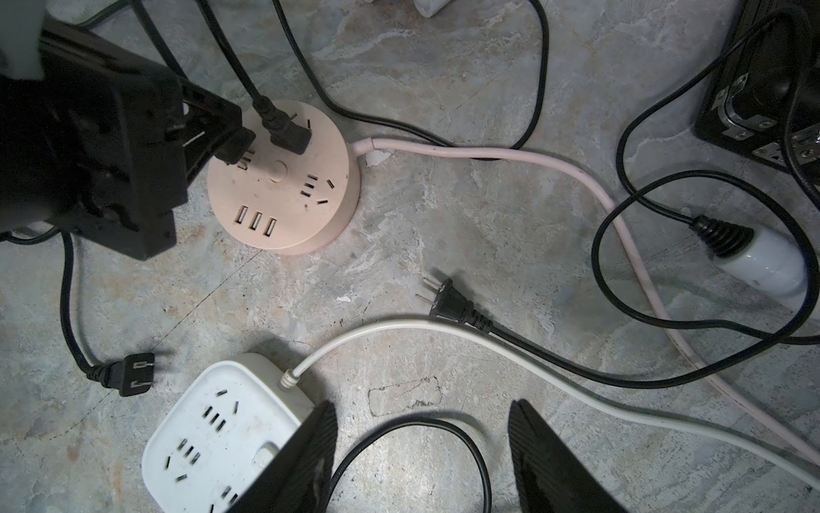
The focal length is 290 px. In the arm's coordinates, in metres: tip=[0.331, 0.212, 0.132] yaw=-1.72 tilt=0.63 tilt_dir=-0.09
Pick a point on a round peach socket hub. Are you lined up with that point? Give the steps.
Round peach socket hub: at (283, 198)
Spot straight below the gripper: (424, 355)
Gap right in the picture ≈ -0.104 m
Gap up in the picture ≈ 0.106 m
Picture right, in the arm's axes = (cos(yaw), sin(yaw)) = (cos(-1.72), sin(-1.72)) = (-0.149, -0.989)
Picture up, in the arm's axes = (-sin(yaw), cos(yaw)) = (0.989, -0.149)
Move = gap right × picture right + gap up × picture up = -0.104 × (-0.149, -0.989) + 0.106 × (0.989, -0.149) = (0.120, 0.087) m
Goal = tip + move = (0.331, 0.212) + (0.120, 0.087) = (0.451, 0.299) m
Distance to move = √(0.120² + 0.087²) = 0.148 m
Lined up (within 0.02 m)? 0.148 ≥ 0.02, so no
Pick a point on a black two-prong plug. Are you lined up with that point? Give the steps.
Black two-prong plug: at (451, 307)
Spot straight below the gripper: (424, 355)
Gap right in the picture ≈ 0.019 m
Gap up in the picture ≈ 0.034 m
Picture right, in the arm's axes = (cos(yaw), sin(yaw)) = (cos(-1.72), sin(-1.72)) = (-0.149, -0.989)
Picture up, in the arm's axes = (-sin(yaw), cos(yaw)) = (0.989, -0.149)
Move = gap right × picture right + gap up × picture up = 0.019 × (-0.149, -0.989) + 0.034 × (0.989, -0.149) = (0.031, -0.024) m
Goal = tip + move = (0.331, 0.212) + (0.031, -0.024) = (0.362, 0.188) m
Distance to move = √(0.031² + (-0.024)²) = 0.039 m
Lined up (within 0.02 m)? 0.039 ≥ 0.02, so no
